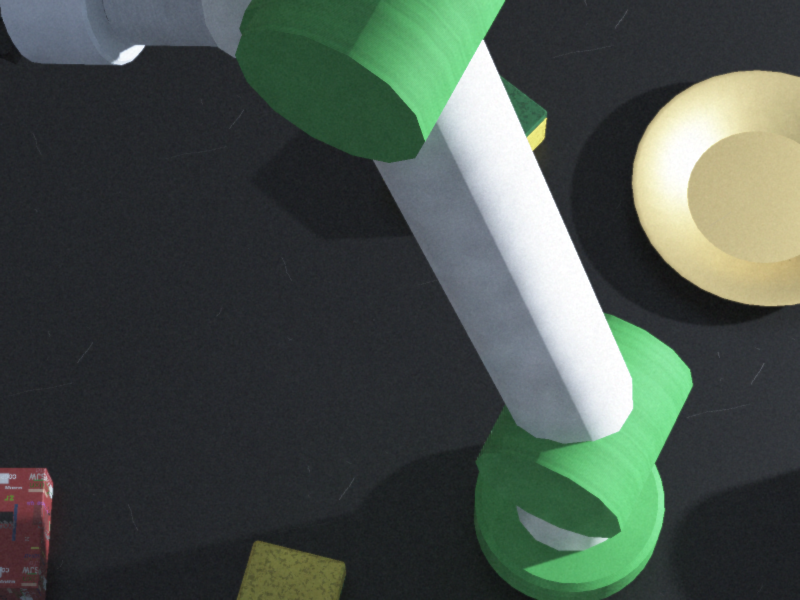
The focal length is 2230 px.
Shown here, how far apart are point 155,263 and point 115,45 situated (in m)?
0.365

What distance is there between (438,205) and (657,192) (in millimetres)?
469

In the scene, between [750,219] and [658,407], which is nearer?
[658,407]

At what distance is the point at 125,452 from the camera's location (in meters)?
1.349

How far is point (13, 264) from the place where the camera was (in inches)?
55.11

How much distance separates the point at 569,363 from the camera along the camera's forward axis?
107.8 centimetres

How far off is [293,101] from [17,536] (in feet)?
1.608

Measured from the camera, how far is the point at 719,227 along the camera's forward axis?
1402mm

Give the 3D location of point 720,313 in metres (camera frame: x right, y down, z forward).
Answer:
(0.199, 0.008, 1.383)

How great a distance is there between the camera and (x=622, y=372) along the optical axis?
3.715ft

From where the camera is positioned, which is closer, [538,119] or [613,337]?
[613,337]

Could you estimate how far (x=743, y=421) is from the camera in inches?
53.32

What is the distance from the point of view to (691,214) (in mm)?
1406

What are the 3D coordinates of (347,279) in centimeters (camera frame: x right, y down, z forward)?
(-3.3, -1.3, 139.4)

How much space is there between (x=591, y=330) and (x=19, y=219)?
1.563 ft

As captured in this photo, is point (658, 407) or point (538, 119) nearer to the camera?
point (658, 407)

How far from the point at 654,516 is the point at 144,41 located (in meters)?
0.442

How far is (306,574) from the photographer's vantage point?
1.293 meters

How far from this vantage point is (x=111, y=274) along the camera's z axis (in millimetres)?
1396

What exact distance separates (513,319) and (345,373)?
0.346m

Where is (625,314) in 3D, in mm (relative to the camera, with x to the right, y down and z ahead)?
(140, 9, 1383)
